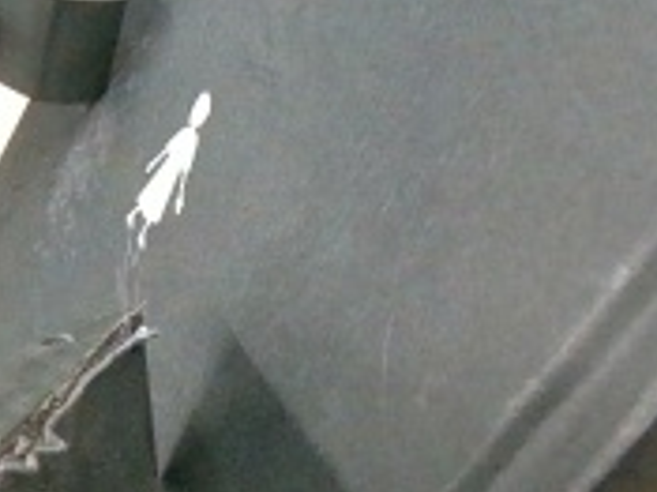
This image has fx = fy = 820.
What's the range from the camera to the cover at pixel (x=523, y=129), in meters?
0.069 m

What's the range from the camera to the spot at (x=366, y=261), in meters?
0.079 m

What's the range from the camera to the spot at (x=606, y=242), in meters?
0.060 m

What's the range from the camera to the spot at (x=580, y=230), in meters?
0.062 m

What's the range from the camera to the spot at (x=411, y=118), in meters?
0.080 m

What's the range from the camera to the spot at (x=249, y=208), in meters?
0.098 m

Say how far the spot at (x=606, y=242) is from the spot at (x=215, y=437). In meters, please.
0.049 m

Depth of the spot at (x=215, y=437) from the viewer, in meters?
0.089 m

